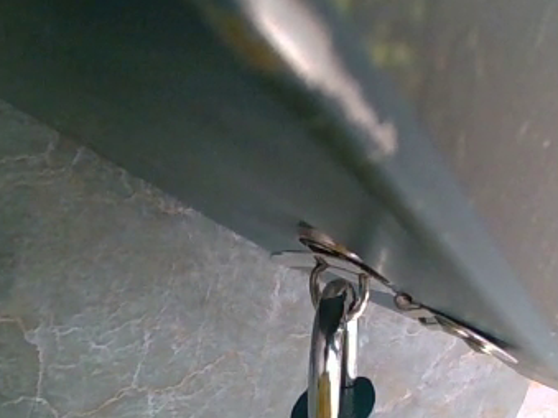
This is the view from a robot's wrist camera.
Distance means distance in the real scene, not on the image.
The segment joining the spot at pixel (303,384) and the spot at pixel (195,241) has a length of 0.079 m.
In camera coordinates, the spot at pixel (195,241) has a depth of 0.135 m.
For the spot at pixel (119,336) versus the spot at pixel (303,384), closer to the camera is the spot at pixel (119,336).
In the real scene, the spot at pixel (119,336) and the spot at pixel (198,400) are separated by 0.036 m, point to point.
